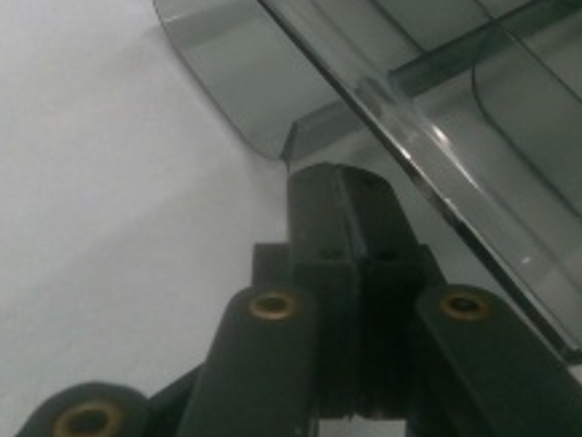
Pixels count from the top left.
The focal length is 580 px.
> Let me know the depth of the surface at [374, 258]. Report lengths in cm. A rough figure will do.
The camera is 8cm from the surface at [374, 258].
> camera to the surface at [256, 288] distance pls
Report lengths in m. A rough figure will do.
It's about 0.07m away.
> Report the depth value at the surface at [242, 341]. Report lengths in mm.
Maybe 64mm.
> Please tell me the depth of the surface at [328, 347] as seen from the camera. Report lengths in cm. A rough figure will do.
About 8cm from the camera.
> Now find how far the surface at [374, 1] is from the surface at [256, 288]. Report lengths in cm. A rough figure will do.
About 12cm.
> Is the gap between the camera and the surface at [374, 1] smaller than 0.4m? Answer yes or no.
yes
